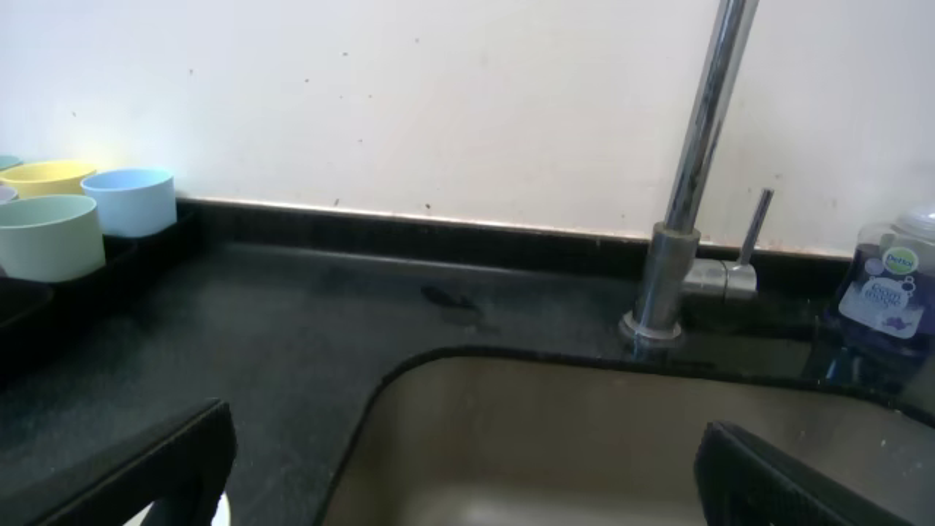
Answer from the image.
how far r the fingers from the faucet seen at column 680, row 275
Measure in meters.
0.34 metres

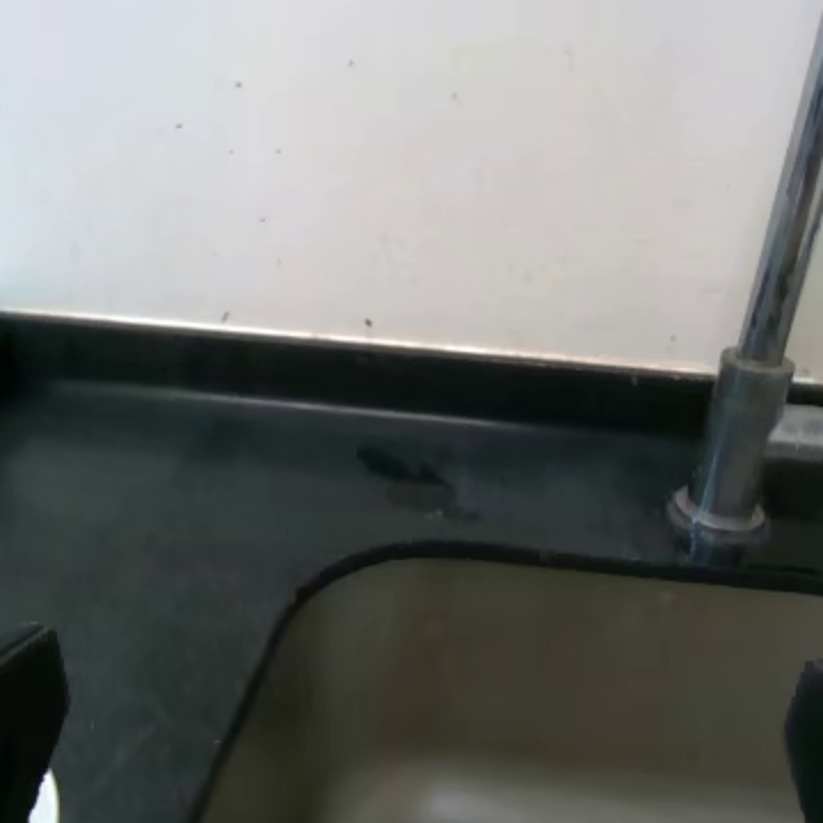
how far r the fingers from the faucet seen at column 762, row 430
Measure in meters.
0.34 metres

